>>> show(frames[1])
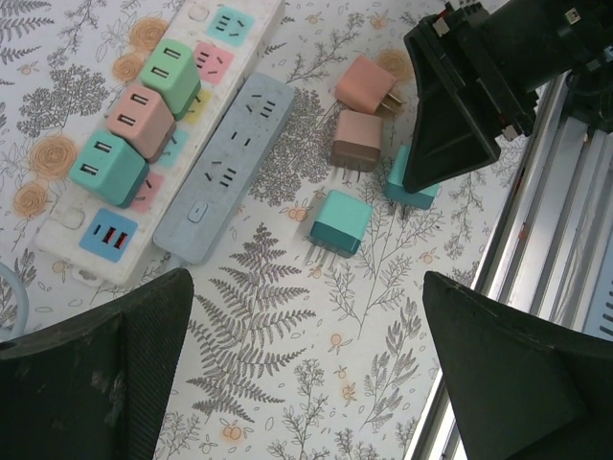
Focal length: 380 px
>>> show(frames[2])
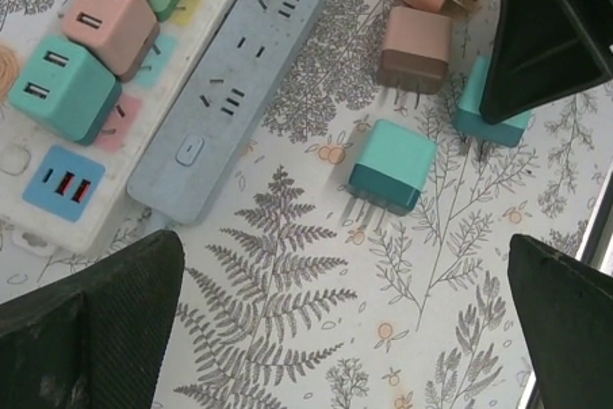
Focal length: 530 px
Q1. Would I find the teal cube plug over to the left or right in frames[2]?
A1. left

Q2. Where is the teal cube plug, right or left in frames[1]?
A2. left

